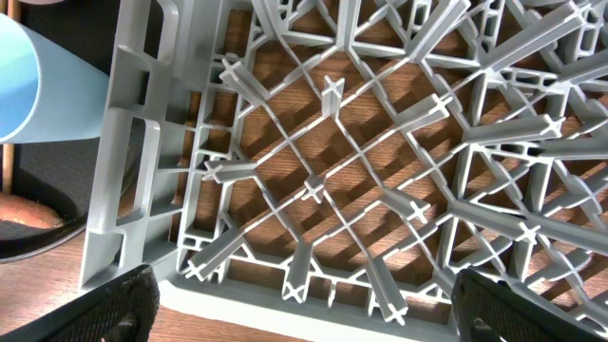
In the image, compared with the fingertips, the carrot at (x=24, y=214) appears higher.
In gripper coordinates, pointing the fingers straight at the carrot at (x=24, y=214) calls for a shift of 23.7 cm left and 7.1 cm down.
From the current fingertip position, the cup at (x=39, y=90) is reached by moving 15.1 cm left, 4.0 cm up and 10.6 cm forward.
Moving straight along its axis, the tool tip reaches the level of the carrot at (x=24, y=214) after 14.8 cm.
